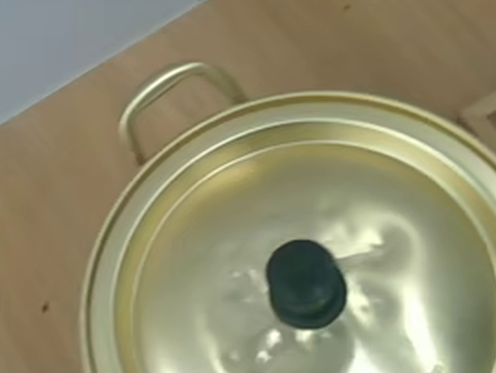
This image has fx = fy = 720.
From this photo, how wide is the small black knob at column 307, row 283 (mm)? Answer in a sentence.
The span of the small black knob at column 307, row 283 from edge to edge is 25 millimetres.
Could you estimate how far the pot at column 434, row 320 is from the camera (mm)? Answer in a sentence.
The camera is separated from the pot at column 434, row 320 by 244 millimetres.
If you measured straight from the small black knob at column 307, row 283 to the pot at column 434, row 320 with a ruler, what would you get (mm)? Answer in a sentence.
distance from the small black knob at column 307, row 283 to the pot at column 434, row 320 is roughly 50 millimetres
